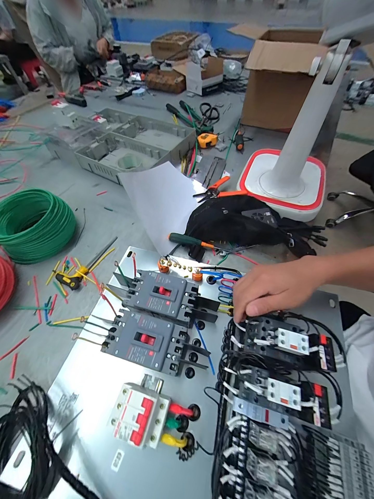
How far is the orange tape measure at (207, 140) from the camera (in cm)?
77.9
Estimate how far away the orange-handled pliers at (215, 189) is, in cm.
57.8
